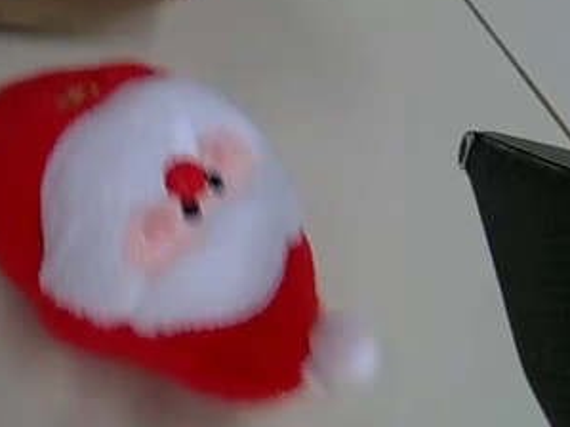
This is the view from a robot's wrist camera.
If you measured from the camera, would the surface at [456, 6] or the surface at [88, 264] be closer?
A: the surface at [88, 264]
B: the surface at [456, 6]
A

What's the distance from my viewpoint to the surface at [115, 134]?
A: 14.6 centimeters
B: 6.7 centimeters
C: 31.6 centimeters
A

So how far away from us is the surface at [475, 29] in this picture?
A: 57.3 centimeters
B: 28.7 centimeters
B

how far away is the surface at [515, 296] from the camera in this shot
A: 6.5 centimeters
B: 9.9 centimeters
B

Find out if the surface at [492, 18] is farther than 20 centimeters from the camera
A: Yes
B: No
A

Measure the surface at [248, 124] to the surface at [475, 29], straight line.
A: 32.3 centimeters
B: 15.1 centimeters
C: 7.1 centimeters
B

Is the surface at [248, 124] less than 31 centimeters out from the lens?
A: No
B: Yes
B

